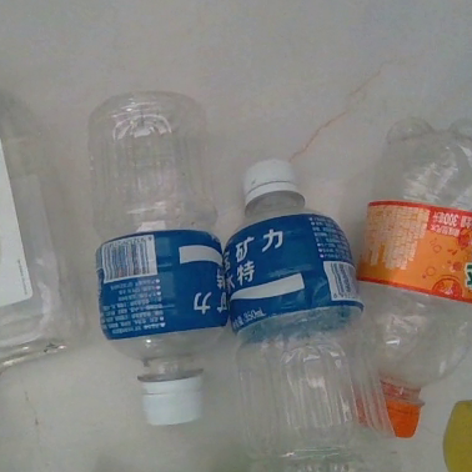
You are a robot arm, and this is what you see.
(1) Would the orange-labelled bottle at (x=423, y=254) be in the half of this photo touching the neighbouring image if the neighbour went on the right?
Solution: Yes.
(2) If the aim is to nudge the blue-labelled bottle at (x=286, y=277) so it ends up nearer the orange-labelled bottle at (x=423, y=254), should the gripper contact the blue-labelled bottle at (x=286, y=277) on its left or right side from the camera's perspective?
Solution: Left.
